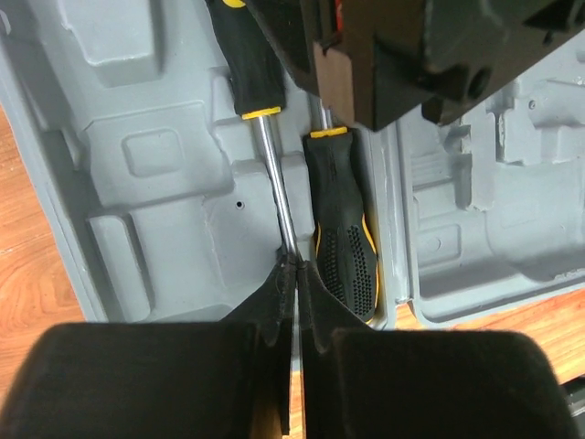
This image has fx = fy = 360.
How much space is there between your fingertips and the tool case seen at (144, 165)?
~71 mm
sideways offset the yellow-and-black screwdriver seen at (345, 249) vs gripper
right 19 mm
Depth to the yellow-and-black screwdriver seen at (345, 249), please.
~135 mm
